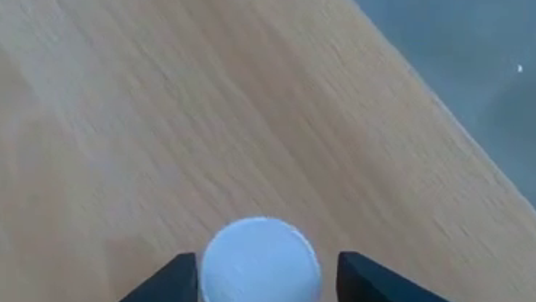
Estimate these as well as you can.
For the tool tip to get to the white cap seen at 260,269, move it 0.4 cm left, 0.4 cm up and 0.7 cm back.
